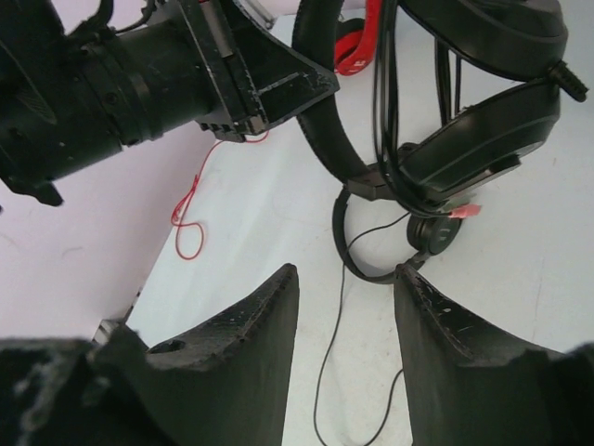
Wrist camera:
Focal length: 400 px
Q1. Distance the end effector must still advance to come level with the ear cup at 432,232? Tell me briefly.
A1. Still 0.183 metres.

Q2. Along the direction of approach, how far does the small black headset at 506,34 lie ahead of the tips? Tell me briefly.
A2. Estimated 0.085 metres.

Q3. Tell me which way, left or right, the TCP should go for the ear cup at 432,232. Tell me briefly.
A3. Right, judging by the image.

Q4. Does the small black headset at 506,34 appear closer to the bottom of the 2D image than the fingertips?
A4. No.

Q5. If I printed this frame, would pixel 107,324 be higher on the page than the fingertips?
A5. No.

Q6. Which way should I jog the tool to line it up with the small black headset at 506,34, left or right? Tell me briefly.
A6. For the small black headset at 506,34, it's right.

